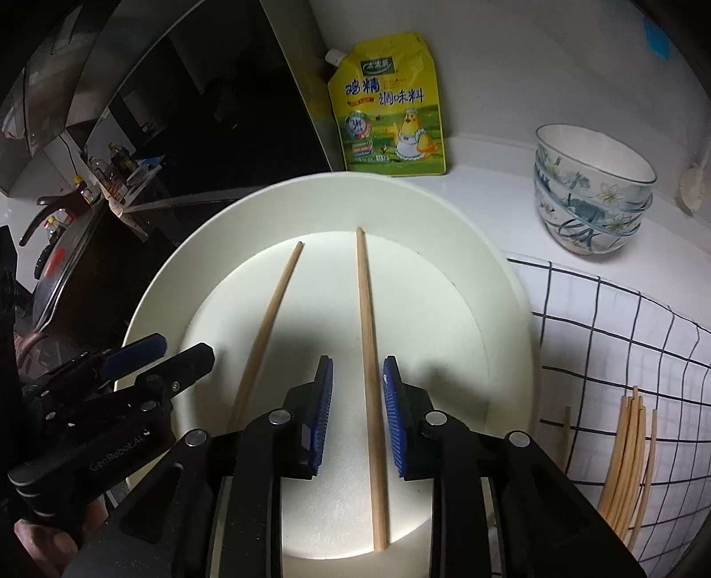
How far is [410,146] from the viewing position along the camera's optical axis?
0.873 feet

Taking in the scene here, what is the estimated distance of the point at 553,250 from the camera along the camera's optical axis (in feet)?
0.670

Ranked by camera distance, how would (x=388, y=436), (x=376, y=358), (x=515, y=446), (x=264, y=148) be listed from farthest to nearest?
(x=264, y=148) → (x=376, y=358) → (x=388, y=436) → (x=515, y=446)

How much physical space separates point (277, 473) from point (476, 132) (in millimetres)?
345

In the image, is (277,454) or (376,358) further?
(376,358)

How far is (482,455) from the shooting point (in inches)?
2.57

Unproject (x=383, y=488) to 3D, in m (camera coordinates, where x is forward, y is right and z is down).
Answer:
(0.129, 0.015, 0.105)

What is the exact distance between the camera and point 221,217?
213 mm

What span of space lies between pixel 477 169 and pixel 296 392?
1.042 ft

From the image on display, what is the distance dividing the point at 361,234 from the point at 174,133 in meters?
0.370

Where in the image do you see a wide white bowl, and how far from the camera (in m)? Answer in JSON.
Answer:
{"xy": [502, 311], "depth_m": 0.129}

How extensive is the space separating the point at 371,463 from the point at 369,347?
74 mm

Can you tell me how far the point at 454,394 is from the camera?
150mm

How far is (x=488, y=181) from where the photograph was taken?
0.877ft

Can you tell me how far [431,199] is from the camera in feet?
0.512

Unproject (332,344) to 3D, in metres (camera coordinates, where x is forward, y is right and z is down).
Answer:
(0.186, -0.017, 0.028)

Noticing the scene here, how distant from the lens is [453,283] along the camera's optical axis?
7.30 inches

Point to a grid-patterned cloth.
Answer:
[622,333]

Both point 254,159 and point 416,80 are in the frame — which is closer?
point 416,80

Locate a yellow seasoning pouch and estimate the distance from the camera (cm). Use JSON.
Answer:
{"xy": [391, 106], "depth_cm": 24.4}
